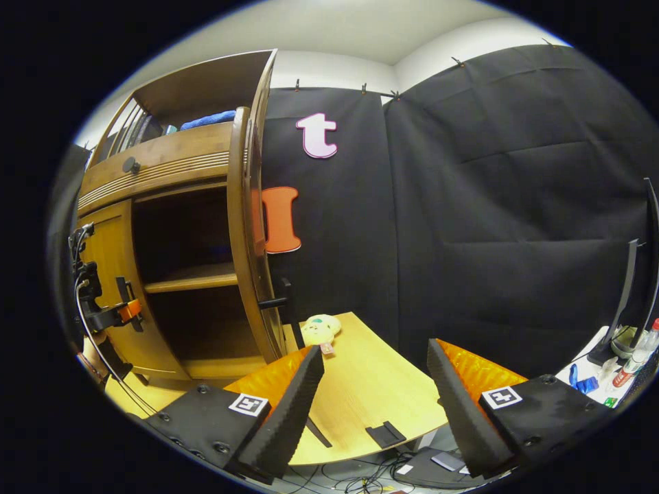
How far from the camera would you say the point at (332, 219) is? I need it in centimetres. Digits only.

112

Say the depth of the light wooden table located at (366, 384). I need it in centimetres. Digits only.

52

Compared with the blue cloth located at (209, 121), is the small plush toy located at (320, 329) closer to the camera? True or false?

false

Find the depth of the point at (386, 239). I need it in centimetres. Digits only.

119

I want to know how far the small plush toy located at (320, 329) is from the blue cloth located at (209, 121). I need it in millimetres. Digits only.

891

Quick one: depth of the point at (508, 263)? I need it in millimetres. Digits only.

605

